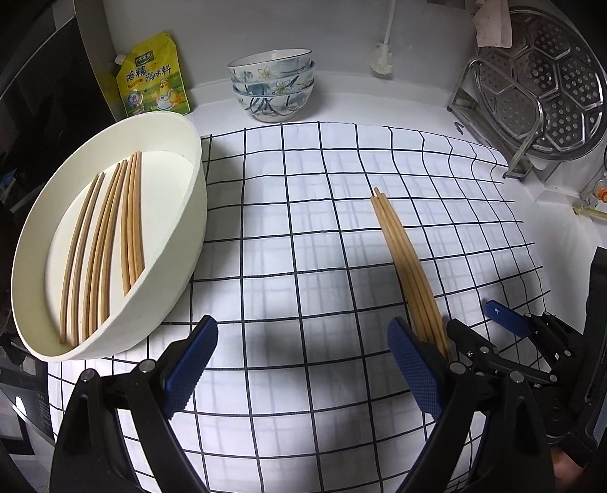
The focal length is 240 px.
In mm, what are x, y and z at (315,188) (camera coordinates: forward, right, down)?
(251, 13, -63)

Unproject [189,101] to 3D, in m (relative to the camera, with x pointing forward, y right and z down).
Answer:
(0.341, -0.212, -0.272)

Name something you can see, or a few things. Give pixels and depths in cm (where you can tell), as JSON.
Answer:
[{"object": "perforated steamer plate", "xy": [542, 78]}, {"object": "dark grid", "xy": [303, 235], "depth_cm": 22.3}, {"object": "yellow seasoning pouch", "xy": [153, 76]}, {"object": "wide cream basin", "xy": [188, 228], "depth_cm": 15.2}]

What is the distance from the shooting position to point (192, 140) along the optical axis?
0.629 ft

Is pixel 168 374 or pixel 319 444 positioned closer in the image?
pixel 168 374

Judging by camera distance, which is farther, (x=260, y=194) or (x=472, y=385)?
(x=260, y=194)

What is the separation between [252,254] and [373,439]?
195 mm

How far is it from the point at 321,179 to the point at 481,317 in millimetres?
234

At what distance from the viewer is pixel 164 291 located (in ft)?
0.469

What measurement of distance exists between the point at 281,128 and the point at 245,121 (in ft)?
0.299

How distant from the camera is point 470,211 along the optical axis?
249 mm

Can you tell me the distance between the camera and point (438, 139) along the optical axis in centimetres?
26.9

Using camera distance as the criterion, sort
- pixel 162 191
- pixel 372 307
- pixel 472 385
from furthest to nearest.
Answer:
pixel 162 191, pixel 372 307, pixel 472 385

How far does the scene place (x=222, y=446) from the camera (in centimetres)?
12.9

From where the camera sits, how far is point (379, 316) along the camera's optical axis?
0.188 m

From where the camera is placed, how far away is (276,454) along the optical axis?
12.9 cm

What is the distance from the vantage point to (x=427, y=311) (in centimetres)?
18.7

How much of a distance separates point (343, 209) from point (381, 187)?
6.0 centimetres
